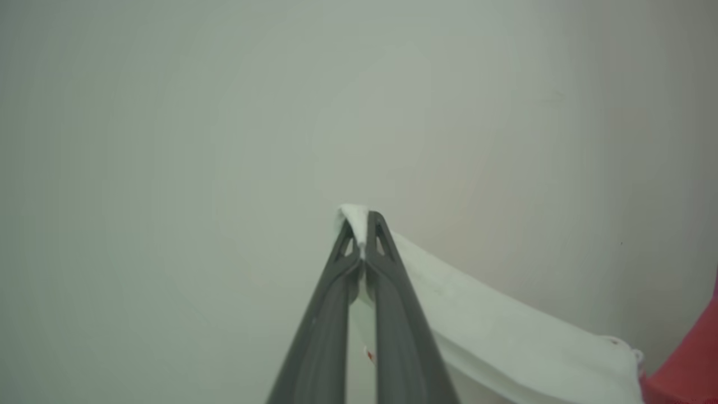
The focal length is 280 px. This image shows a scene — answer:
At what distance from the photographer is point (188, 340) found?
309 millimetres

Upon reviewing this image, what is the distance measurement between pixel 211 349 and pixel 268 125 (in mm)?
295

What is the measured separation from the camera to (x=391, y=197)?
0.382 metres

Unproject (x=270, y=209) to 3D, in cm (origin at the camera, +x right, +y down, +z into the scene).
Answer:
(-11.2, -0.7, 34.4)

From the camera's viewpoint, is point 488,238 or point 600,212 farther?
point 600,212

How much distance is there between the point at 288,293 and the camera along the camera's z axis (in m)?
0.342

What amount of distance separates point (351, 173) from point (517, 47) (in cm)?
42.0

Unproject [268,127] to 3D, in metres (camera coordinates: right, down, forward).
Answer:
(-0.127, -0.121, 0.378)

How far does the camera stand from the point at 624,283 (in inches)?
21.54

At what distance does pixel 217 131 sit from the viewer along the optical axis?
0.363 m

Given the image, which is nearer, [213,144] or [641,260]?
[213,144]

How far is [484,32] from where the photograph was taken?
18.91 inches

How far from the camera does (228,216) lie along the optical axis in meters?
0.327

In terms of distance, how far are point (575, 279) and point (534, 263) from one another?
0.402 feet

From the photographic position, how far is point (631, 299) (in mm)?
541

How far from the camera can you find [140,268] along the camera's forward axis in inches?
11.69

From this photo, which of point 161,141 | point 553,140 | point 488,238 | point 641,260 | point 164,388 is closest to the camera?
point 164,388

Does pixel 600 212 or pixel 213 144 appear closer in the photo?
pixel 213 144

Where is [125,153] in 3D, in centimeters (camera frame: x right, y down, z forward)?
(-29.5, -7.7, 33.1)

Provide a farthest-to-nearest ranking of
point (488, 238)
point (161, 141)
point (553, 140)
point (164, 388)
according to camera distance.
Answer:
point (553, 140), point (488, 238), point (161, 141), point (164, 388)

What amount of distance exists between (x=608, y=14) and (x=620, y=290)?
582 millimetres

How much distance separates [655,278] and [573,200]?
0.303m

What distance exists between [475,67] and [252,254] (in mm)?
484
